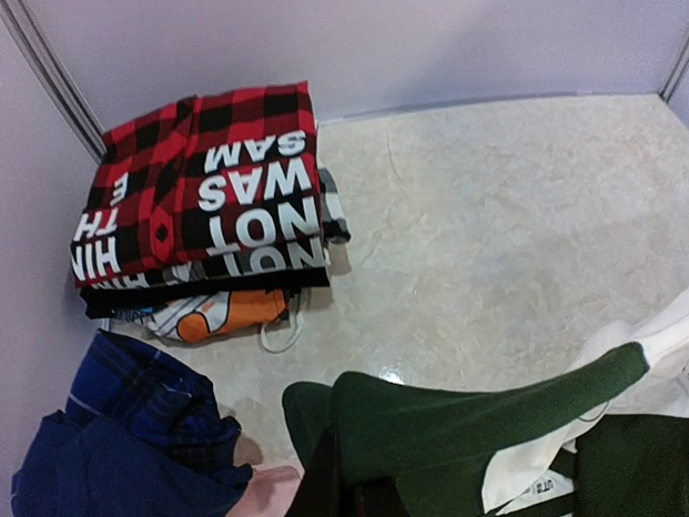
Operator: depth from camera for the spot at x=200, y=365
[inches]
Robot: About 15.9 in.
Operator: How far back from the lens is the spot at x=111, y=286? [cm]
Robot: About 35.1 cm.
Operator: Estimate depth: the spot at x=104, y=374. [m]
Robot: About 0.236 m.
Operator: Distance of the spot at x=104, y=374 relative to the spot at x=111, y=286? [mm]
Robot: About 146 mm.
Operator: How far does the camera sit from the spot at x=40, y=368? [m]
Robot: About 0.334 m.
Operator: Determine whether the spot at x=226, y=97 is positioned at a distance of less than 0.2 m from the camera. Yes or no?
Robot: No.
